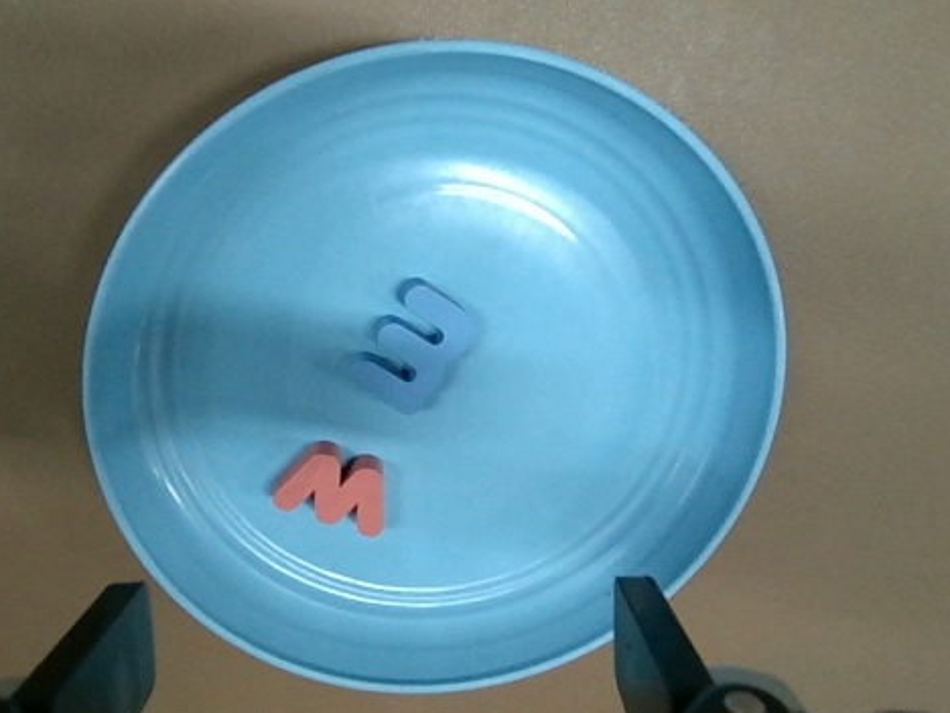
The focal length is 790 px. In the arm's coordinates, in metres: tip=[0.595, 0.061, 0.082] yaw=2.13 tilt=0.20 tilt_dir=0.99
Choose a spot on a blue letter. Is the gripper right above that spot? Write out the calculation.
Blue letter: pixel (417, 346)
Where the gripper would land: (375, 421)
Gap right in the picture ≈ 0.013 m
Gap up in the picture ≈ 0.028 m
Picture right, in the arm's axes = (cos(yaw), sin(yaw)) = (cos(2.13), sin(2.13)) = (-0.531, 0.848)
Picture up, in the arm's axes = (-sin(yaw), cos(yaw)) = (-0.848, -0.531)
Move = gap right · picture right + gap up · picture up = 0.013 · (-0.531, 0.848) + 0.028 · (-0.848, -0.531) = (-0.031, -0.004) m
New position = tip + move = (0.595, 0.061) + (-0.031, -0.004) = (0.564, 0.057) m
Length of the move = √((-0.031)² + (-0.004)²) = 0.031 m
Lined up (within 0.02 m)? 0.031 ≥ 0.02, so no
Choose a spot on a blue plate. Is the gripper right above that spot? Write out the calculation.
Blue plate: pixel (595, 263)
Where the gripper would land: (375, 421)
Gap right in the picture ≈ 0.067 m
Gap up in the picture ≈ 0.048 m
Picture right, in the arm's axes = (cos(yaw), sin(yaw)) = (cos(2.13), sin(2.13)) = (-0.531, 0.848)
Picture up, in the arm's axes = (-sin(yaw), cos(yaw)) = (-0.848, -0.531)
Move = gap right · picture right + gap up · picture up = 0.067 · (-0.531, 0.848) + 0.048 · (-0.848, -0.531) = (-0.076, 0.031) m
New position = tip + move = (0.595, 0.061) + (-0.076, 0.031) = (0.519, 0.092) m
Length of the move = √((-0.076)² + 0.031²) = 0.082 m
Lined up (within 0.02 m)? 0.082 ≥ 0.02, so no
